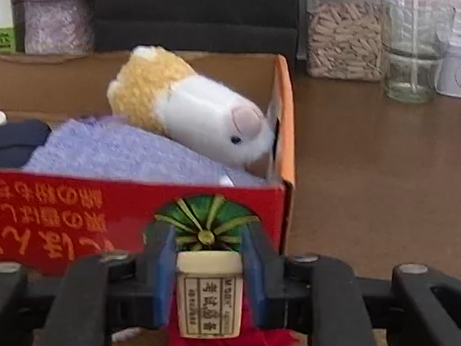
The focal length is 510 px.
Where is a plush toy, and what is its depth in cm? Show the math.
Location: (157, 91)
Edge pixels: (121, 69), (261, 156)
Span in pixels = √((261 − 121)² + (156 − 69)²) = 165 px
Physical span ≈ 11.7 cm
Distance = focal length × physical span ÷ span in pixels = 510 × 11.7 ÷ 165 = 36.2 cm
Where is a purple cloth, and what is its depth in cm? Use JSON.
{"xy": [85, 149], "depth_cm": 30.2}
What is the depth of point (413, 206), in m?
0.337
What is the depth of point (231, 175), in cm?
31.7
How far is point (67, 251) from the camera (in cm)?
25.5
